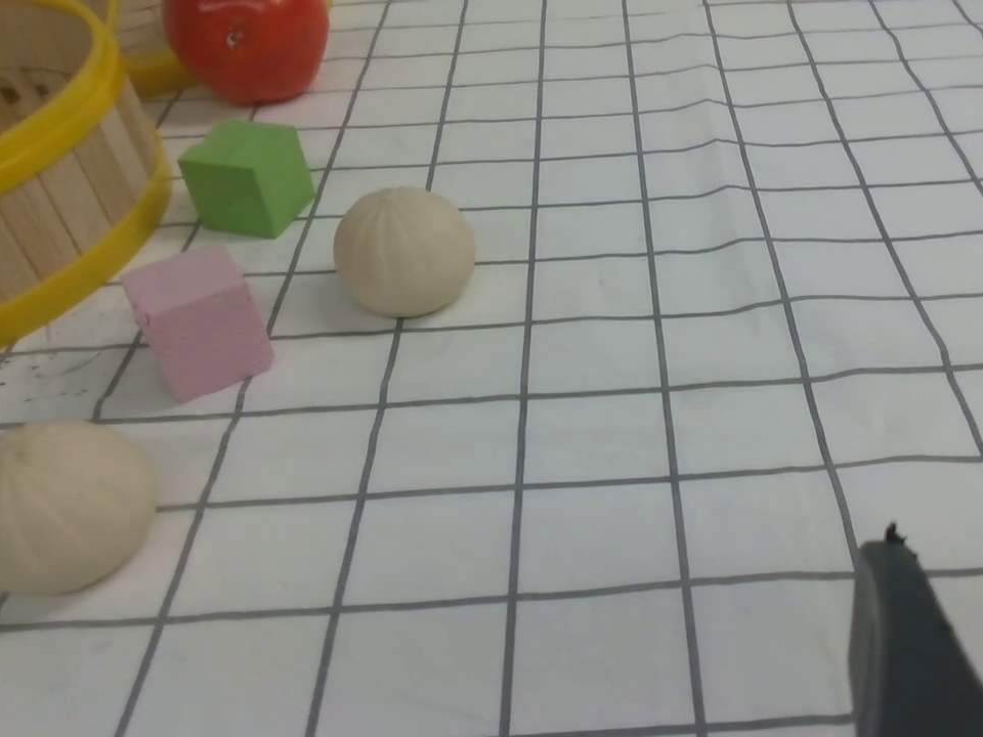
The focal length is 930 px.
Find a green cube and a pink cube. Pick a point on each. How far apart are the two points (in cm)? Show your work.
Green cube: pixel (248, 175), depth ≈ 37.1 cm
Pink cube: pixel (188, 293), depth ≈ 30.3 cm
Gap across the image ≈ 5.4 cm
Depth gap = 37.1 - 30.3 = 6.8 cm
Straight-line distance = sqrt(gap across the image^2 + depth gap^2) = sqrt(5.4^2 + 6.8^2) = 8.7 cm
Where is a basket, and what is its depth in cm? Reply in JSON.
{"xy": [60, 185], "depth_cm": 34.7}
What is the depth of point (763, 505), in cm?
27.6
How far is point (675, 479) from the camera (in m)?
0.285
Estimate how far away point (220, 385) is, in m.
0.322
